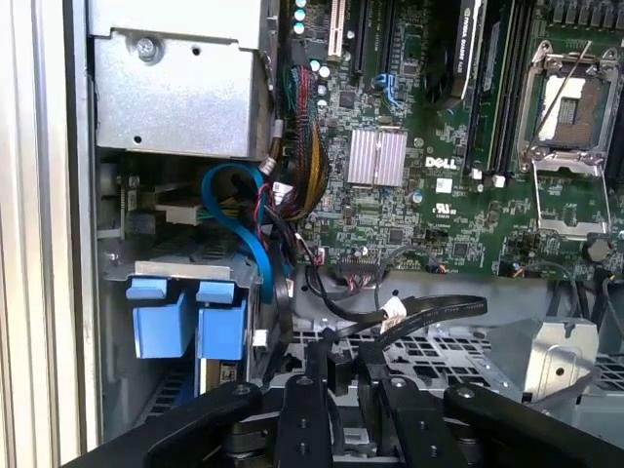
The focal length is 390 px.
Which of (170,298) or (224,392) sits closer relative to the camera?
(224,392)

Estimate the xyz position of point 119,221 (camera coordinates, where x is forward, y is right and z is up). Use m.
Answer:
(0.190, -0.096, 0.008)

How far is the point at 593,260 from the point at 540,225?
6.3cm

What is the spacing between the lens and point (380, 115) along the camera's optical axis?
30.1 centimetres

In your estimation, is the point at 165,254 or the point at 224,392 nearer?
the point at 224,392

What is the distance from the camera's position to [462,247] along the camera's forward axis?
328mm

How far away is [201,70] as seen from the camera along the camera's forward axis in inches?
6.07

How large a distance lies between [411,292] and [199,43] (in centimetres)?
26.6

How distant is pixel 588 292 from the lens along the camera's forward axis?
0.345 metres

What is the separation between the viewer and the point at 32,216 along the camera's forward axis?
31.9 centimetres

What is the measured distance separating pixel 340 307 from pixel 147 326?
18.6 centimetres

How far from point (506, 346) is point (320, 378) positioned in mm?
227

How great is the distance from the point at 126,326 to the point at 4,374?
0.235 m

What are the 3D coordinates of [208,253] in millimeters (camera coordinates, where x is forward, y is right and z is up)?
(205, -56, -8)

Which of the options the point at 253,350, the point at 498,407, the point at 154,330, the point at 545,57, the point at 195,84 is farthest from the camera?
the point at 545,57

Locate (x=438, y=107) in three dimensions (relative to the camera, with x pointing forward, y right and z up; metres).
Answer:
(0.259, 0.085, 0.088)

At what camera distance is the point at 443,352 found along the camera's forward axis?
32.0 cm

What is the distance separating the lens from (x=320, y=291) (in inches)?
12.97

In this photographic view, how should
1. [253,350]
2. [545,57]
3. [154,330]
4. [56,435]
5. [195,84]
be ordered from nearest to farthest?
1. [195,84]
2. [154,330]
3. [253,350]
4. [545,57]
5. [56,435]

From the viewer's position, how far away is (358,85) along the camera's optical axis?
0.969ft

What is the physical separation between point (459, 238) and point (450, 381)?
0.118 metres

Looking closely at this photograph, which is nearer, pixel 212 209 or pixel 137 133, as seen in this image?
pixel 137 133

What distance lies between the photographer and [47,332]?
0.340 meters
